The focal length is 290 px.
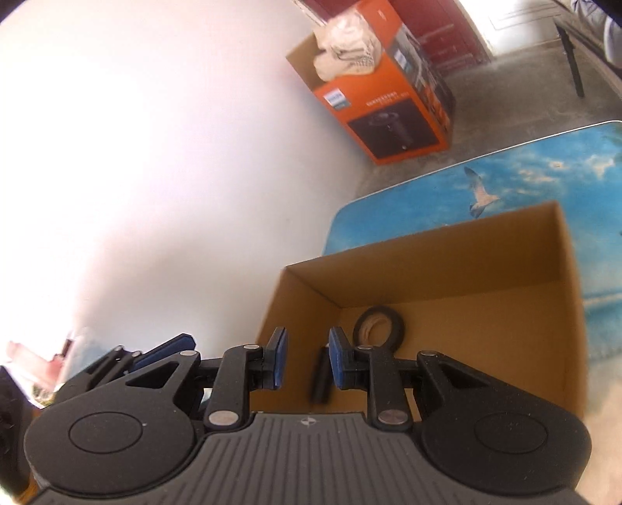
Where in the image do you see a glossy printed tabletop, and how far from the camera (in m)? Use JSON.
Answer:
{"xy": [544, 167], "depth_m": 0.266}

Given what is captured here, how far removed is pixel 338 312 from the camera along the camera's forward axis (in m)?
0.395

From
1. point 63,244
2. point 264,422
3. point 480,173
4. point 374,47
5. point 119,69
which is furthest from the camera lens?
point 374,47

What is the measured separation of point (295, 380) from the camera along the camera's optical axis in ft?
1.079

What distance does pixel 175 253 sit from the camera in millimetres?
787

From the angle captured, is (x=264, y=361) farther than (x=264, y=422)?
Yes

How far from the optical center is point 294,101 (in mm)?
1148

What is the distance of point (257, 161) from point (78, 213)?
0.646m

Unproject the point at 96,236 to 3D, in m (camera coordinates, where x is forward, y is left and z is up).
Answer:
(0.632, 0.572, 0.078)

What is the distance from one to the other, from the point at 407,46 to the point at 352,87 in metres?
0.335

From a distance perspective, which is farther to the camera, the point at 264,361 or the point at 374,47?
the point at 374,47

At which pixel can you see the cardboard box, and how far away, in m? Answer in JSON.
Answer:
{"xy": [435, 249], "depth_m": 0.237}

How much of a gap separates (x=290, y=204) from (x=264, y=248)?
0.208m

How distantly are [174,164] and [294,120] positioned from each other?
583 mm

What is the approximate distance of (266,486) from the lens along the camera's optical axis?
0.128 feet

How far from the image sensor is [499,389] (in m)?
0.061

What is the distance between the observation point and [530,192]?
0.892 feet

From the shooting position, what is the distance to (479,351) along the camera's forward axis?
237mm

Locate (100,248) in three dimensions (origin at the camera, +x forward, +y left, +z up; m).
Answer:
(0.638, 0.561, 0.044)
